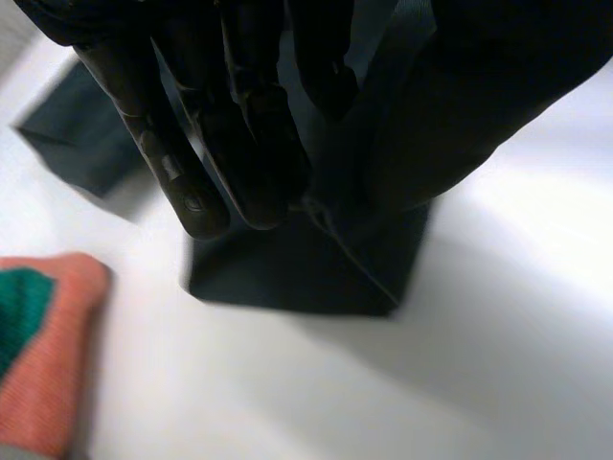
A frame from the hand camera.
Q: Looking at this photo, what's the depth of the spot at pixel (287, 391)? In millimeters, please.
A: 206 millimeters
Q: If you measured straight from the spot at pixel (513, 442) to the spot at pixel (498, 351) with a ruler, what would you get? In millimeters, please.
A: 39 millimeters
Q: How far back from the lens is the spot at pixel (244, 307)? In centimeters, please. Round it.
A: 23 centimeters
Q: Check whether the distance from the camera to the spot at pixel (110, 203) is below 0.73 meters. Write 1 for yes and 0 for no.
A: 1
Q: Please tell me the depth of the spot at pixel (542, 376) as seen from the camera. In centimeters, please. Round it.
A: 17 centimeters
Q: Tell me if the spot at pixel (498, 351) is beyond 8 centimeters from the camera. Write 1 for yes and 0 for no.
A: 1
